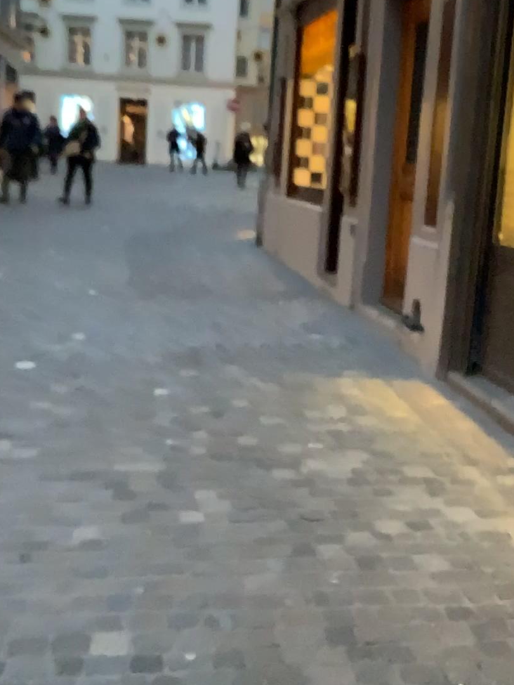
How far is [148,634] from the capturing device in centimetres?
255

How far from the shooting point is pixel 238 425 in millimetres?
4329

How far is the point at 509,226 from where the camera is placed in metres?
4.83

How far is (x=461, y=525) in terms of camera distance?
3.32 meters

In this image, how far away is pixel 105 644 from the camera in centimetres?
250

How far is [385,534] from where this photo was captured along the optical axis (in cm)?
322

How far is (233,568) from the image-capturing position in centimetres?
295
